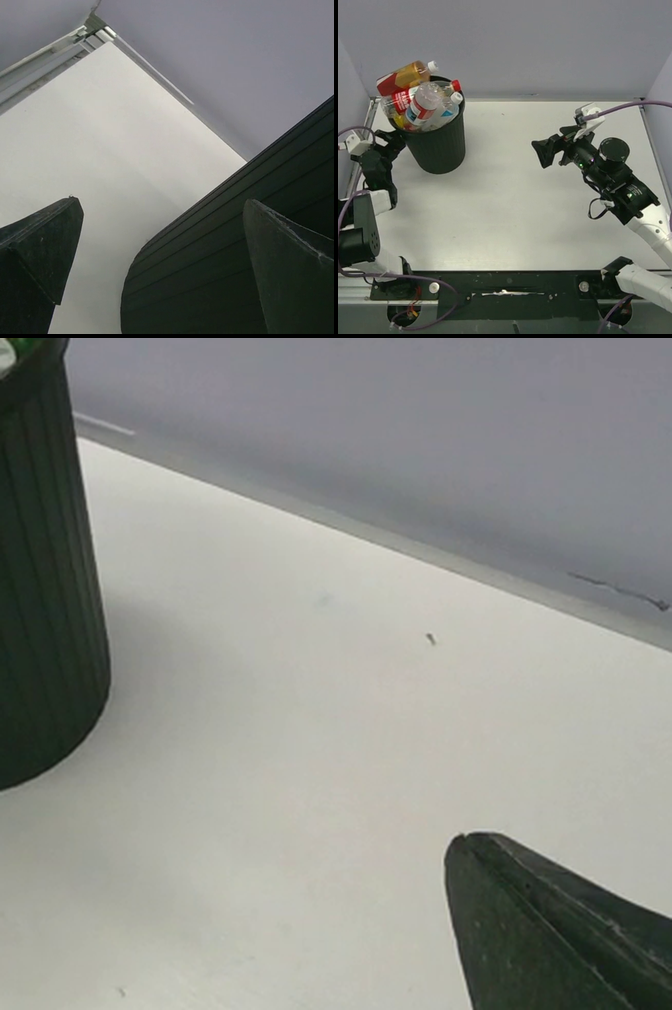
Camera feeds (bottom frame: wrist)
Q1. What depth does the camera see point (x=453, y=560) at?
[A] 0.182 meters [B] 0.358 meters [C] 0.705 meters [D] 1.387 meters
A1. C

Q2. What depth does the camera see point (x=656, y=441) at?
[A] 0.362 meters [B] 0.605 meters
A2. B

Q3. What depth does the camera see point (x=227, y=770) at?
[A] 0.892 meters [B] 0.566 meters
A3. B

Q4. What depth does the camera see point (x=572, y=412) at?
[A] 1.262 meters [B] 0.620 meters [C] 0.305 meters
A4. B

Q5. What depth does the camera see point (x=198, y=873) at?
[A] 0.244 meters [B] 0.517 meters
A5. B

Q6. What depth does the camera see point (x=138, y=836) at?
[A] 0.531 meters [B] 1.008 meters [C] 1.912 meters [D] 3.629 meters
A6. A

